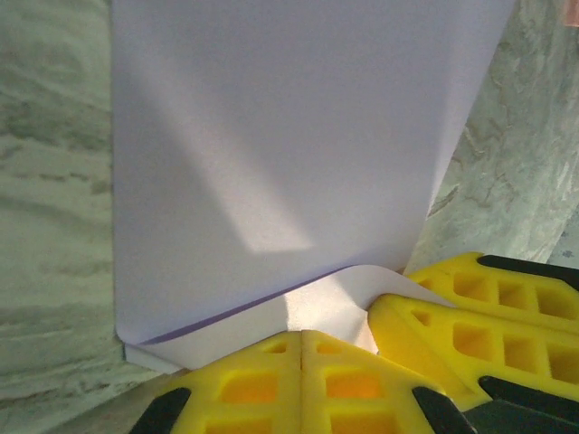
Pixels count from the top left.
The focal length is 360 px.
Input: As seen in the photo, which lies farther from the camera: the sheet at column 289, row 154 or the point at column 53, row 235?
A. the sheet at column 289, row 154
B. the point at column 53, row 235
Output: A
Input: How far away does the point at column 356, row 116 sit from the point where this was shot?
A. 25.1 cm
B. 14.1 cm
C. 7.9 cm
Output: C
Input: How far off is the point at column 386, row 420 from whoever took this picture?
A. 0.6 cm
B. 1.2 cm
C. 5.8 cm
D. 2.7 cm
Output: C
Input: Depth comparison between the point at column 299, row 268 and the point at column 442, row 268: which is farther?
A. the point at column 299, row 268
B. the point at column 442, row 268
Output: B
